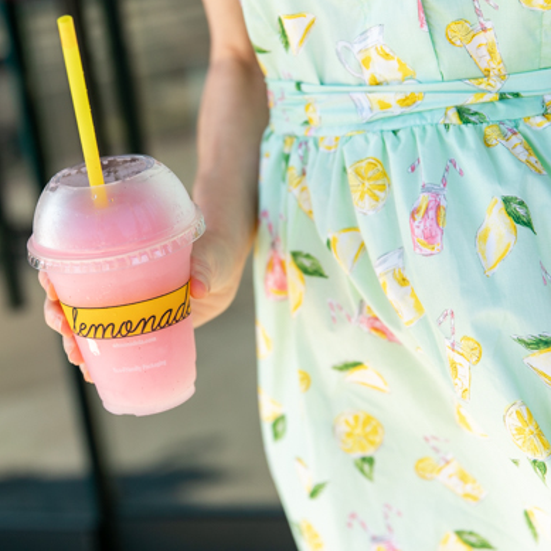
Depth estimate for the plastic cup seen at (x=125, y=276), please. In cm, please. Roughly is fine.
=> about 67 cm
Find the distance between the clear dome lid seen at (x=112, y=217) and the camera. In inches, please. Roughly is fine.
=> about 26 in
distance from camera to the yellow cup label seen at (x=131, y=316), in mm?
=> about 672 mm
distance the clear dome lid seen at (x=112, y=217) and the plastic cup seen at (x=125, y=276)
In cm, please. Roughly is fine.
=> about 3 cm
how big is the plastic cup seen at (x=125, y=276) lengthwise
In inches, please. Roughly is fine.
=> about 6 in
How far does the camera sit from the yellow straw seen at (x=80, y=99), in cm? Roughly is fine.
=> about 67 cm
